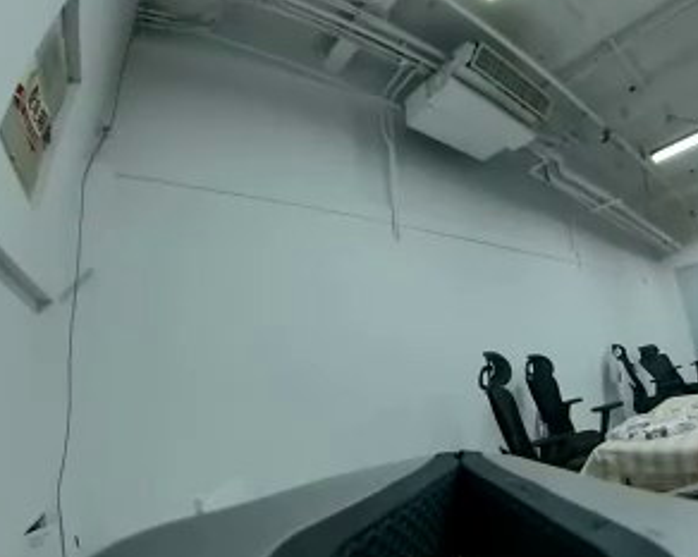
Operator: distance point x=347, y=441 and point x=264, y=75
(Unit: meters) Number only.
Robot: 2.145
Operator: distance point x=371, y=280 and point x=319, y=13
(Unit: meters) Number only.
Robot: 1.522
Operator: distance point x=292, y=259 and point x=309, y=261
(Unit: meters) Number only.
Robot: 0.091
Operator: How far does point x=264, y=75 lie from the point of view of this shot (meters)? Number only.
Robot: 2.104
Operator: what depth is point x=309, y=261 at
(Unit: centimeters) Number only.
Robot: 195.3
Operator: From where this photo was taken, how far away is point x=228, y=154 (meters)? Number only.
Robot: 1.892
